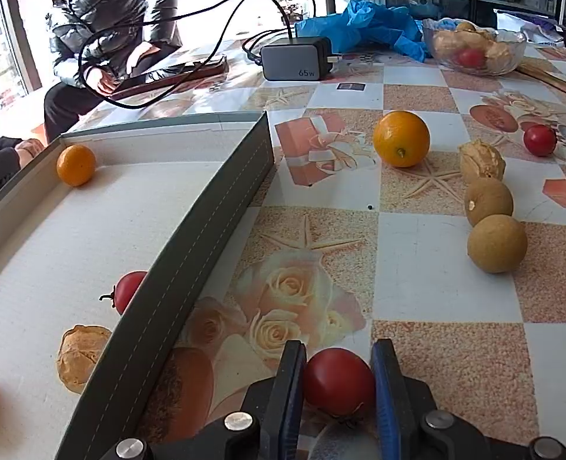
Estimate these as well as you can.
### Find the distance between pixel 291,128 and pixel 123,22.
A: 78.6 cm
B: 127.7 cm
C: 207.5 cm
B

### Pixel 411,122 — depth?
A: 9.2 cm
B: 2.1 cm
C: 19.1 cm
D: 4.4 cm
C

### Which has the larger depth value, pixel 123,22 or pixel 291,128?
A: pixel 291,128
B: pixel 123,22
B

